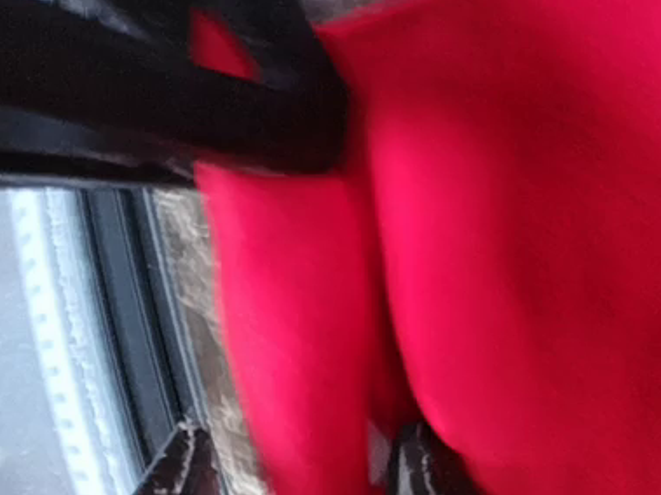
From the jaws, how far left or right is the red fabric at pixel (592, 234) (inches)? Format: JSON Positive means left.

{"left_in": -1.3}

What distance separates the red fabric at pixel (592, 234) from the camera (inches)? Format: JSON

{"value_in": 2.5}

